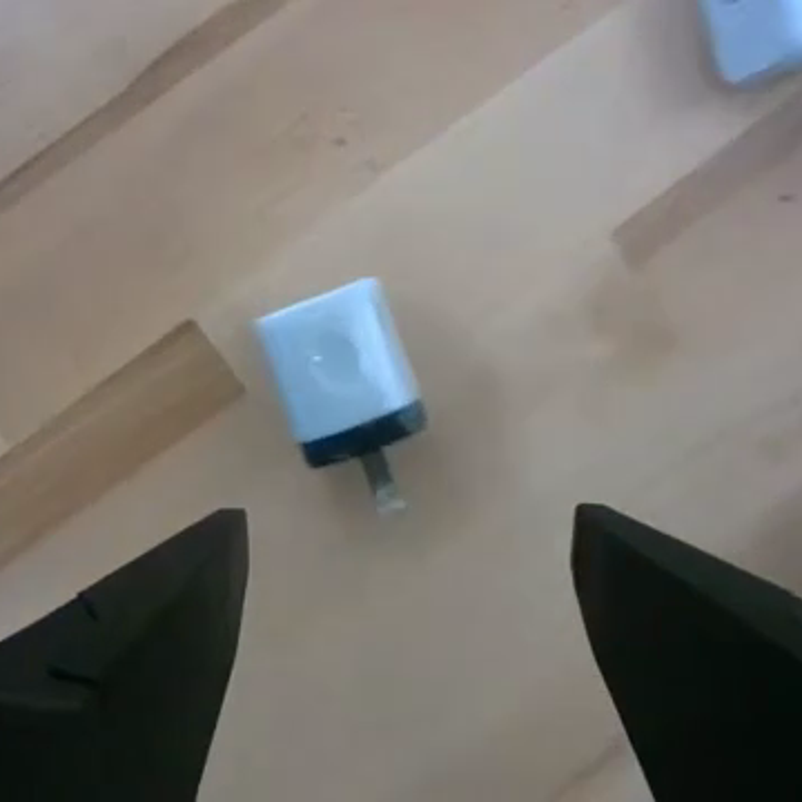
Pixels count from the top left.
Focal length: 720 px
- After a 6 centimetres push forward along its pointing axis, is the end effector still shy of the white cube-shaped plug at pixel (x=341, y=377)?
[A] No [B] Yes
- [A] No
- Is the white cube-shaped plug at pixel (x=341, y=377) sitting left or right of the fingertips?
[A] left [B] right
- [A] left
